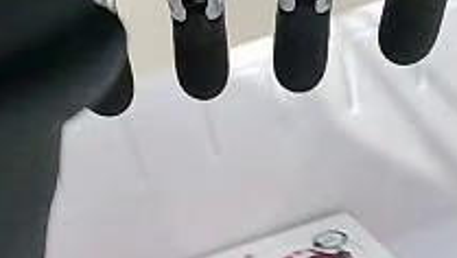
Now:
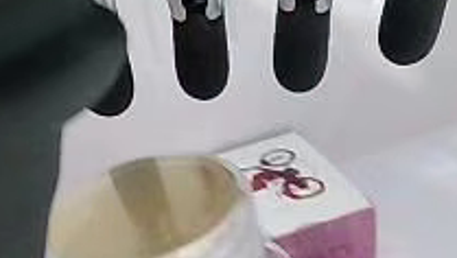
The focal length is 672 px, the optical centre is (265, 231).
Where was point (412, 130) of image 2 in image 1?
out of view
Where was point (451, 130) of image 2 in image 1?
out of view
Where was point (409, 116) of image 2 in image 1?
out of view
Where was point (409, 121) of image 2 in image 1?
out of view
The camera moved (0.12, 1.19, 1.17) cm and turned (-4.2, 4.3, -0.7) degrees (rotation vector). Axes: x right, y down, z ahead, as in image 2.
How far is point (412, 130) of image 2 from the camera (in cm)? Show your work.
Match in image 1: out of view, so can't triangulate
Depth by eye ≈ 27.5 cm
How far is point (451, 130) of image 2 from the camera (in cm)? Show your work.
Match in image 1: out of view, so can't triangulate
Depth by eye ≈ 27.3 cm
